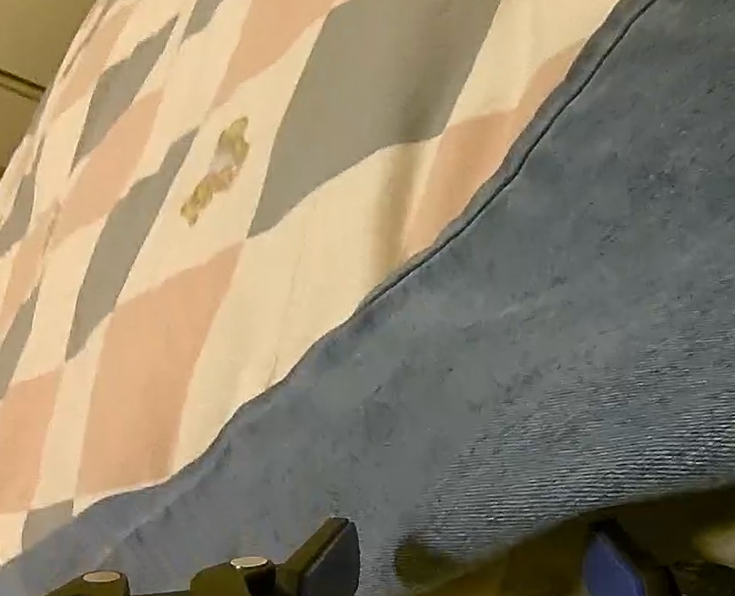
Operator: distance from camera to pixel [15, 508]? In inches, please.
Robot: 21.3 inches.
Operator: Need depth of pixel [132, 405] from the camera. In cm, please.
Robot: 40.1 centimeters.
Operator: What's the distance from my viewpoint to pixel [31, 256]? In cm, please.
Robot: 70.4 centimeters.
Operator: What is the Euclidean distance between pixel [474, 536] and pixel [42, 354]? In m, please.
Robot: 0.537 meters.
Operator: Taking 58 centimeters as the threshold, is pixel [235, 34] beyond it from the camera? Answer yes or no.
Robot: No.
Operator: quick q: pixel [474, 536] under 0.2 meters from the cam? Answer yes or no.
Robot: Yes.
